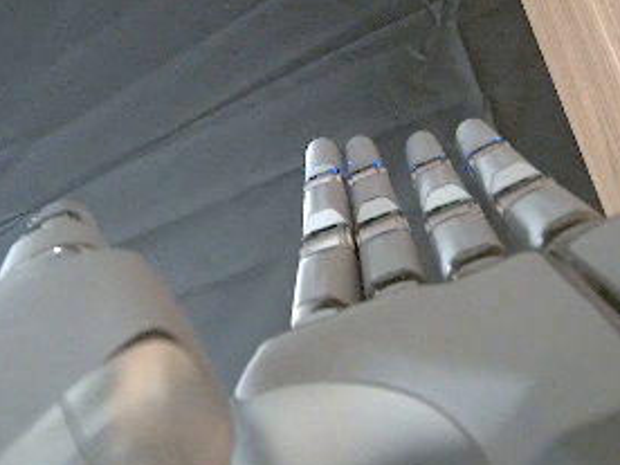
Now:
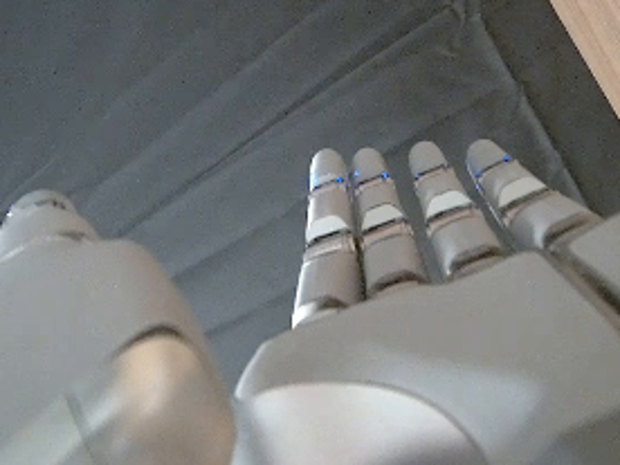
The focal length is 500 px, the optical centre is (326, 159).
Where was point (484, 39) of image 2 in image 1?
[457, 47]
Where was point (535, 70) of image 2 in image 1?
[504, 87]
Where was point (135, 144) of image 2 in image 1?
[84, 102]
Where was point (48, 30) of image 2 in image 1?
out of view
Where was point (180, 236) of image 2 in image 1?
[122, 206]
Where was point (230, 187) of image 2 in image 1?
[179, 162]
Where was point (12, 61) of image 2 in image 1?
out of view
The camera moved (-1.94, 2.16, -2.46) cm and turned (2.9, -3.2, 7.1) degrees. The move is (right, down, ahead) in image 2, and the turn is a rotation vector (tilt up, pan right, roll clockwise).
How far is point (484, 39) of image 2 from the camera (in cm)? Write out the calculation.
Match in image 1: (457, 47)
Lens distortion: small, but non-square pixels can throw off triangulation
Depth by eye ≈ 57.7 cm
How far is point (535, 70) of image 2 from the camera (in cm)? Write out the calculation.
Match in image 1: (504, 87)
Lens distortion: small, but non-square pixels can throw off triangulation
Depth by eye ≈ 55.8 cm
